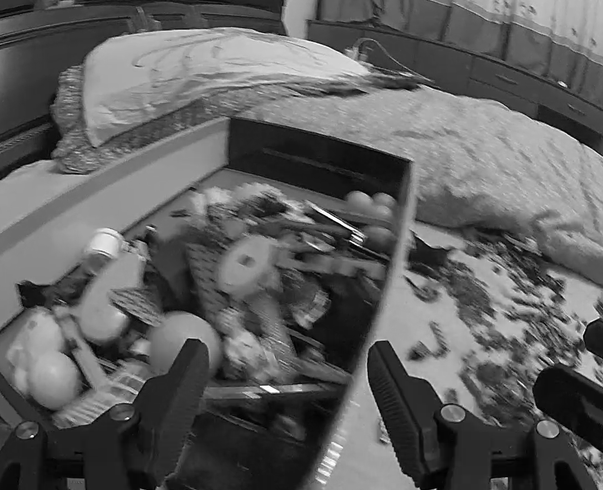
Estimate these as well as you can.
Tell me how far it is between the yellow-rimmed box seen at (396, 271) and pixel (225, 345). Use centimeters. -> 13.8
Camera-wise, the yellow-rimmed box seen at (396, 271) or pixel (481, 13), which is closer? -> yellow-rimmed box seen at (396, 271)
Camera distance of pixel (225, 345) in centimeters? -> 17.8
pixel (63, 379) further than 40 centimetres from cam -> no
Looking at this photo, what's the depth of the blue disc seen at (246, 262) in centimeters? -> 22.0
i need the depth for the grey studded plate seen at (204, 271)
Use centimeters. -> 20.9
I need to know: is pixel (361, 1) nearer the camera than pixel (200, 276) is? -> no
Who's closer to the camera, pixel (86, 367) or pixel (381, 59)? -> pixel (86, 367)
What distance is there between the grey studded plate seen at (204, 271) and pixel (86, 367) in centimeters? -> 10.0
